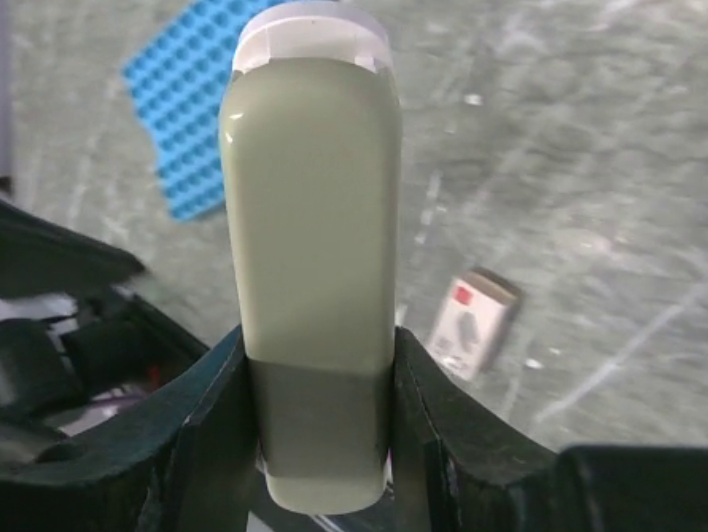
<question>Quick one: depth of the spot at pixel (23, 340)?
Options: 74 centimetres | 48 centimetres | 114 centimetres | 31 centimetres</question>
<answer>48 centimetres</answer>
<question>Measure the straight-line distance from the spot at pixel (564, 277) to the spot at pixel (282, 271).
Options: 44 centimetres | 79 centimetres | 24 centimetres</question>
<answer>24 centimetres</answer>
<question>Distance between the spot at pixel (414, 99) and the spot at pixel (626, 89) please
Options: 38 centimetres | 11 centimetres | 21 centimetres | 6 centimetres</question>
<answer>11 centimetres</answer>
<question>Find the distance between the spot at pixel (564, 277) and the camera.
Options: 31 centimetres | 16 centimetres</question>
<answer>31 centimetres</answer>
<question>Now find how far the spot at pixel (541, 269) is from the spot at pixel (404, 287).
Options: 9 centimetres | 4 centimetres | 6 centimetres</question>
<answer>9 centimetres</answer>
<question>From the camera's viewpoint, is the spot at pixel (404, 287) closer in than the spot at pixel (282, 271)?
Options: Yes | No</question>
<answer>No</answer>
